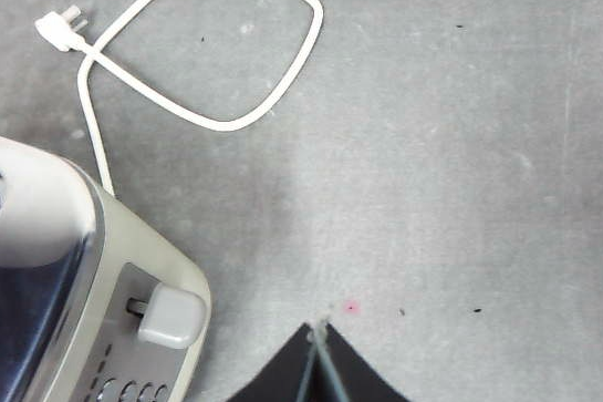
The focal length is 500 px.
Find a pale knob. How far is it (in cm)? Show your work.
Position in the image: (172, 313)
Opposite edges: (146, 310), (202, 327)
Size in pixels = sqrt((202 - 146)**2 + (327 - 310)**2) = 59 px
True size ~ 2.6 cm
Distance = focal length * true size / size in pixels = 500 * 2.6 / 59 = 22.0 cm
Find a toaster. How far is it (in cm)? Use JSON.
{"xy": [51, 328], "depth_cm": 19.2}
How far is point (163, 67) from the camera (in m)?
0.44
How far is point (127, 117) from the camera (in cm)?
42.6
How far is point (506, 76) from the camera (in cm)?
41.1
